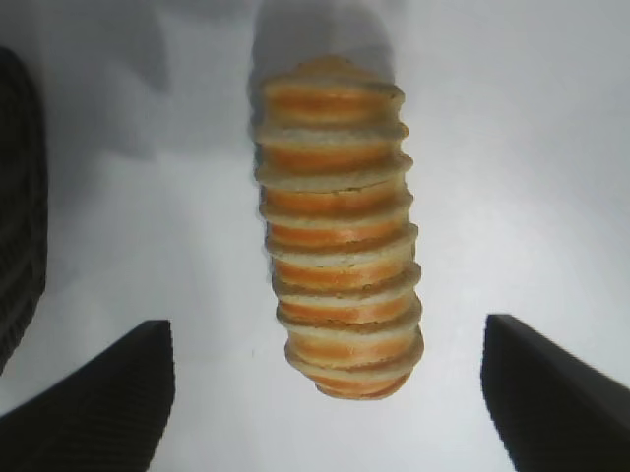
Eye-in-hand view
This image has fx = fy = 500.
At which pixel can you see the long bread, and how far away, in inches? (336,225), 6.8 inches
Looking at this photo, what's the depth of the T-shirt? I can't tell, because I don't see any T-shirt.
